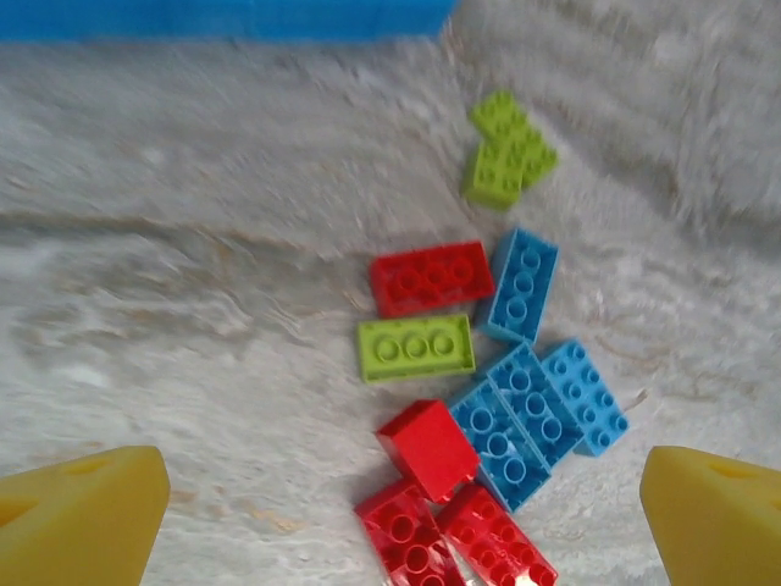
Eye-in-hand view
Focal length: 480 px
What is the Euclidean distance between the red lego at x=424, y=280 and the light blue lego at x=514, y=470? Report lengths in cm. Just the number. 11.4
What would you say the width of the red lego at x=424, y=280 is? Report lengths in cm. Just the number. 3.2
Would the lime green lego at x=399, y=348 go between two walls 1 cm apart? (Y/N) N
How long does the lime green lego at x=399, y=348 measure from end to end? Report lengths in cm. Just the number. 6.4
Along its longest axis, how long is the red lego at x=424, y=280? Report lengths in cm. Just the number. 6.7
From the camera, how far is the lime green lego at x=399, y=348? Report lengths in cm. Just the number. 25.6
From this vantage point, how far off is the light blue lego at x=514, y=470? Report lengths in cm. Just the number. 25.9
